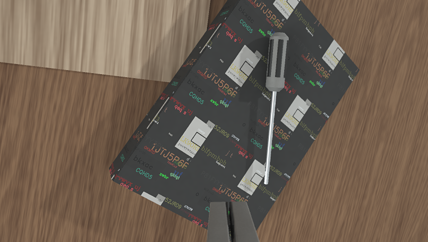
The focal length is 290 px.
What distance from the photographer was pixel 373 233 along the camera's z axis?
0.335m

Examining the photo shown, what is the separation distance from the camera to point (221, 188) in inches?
8.46

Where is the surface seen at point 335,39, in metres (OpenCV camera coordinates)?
(0.108, -0.073, 0.262)

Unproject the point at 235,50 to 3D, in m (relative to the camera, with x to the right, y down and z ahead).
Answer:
(0.015, -0.048, 0.200)

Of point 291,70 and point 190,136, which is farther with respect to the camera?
point 291,70

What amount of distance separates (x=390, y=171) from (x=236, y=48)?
245 millimetres

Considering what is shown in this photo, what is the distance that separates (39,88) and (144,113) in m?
0.065

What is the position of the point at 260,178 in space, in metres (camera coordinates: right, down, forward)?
(0.036, 0.044, 0.227)

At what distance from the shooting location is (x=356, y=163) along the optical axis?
0.302 m

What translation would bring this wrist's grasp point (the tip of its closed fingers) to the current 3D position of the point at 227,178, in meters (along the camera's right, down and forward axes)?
(0.003, 0.002, 0.083)

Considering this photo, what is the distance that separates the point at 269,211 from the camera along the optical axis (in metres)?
0.268

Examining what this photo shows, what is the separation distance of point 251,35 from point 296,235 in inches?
7.80

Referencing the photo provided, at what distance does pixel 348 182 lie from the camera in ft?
0.992

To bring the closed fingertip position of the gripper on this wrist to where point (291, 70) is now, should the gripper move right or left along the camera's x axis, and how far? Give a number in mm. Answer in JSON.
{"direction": "right", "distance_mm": 51}

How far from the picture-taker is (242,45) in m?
0.201

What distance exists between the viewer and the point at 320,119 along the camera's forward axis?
241 millimetres

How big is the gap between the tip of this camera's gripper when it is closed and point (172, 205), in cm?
8.0

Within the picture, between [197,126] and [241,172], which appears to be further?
[241,172]

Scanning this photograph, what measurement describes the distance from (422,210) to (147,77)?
374 mm

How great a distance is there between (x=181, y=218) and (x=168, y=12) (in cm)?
15.6

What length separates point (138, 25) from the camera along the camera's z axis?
0.194 m

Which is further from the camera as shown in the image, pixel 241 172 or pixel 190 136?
pixel 241 172

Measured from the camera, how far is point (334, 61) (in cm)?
23.6

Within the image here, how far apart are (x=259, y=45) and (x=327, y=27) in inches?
3.52
